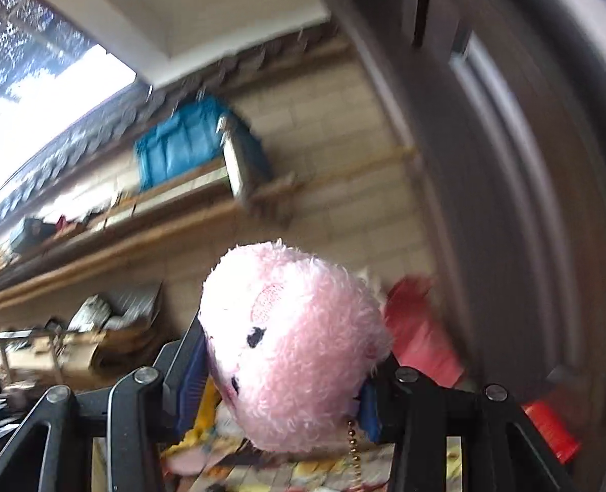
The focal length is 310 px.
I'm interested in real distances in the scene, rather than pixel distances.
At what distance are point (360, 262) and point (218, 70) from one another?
3.671 feet

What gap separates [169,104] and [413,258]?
1338 mm

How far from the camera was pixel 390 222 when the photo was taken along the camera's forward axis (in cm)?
128.0

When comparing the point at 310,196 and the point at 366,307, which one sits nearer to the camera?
the point at 366,307

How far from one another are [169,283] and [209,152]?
777mm

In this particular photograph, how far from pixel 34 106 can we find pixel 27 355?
7.948 ft

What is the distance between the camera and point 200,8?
1550 mm

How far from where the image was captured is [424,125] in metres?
0.914

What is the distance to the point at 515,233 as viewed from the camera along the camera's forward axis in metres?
0.793

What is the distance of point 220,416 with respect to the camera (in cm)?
105.9

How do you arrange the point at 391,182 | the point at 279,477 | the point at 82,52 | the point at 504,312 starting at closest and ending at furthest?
1. the point at 279,477
2. the point at 504,312
3. the point at 391,182
4. the point at 82,52

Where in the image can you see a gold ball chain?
[354, 455]

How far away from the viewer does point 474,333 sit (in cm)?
87.9

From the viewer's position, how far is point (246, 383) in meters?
0.080

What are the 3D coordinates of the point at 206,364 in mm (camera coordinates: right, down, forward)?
(-31, 39, 94)

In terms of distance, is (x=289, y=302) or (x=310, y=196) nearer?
(x=289, y=302)

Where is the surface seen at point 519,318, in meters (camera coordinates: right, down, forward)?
(0.693, 0.233, 0.804)

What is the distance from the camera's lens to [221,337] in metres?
0.090

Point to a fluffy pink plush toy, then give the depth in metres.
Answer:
(290, 347), 0.077 metres
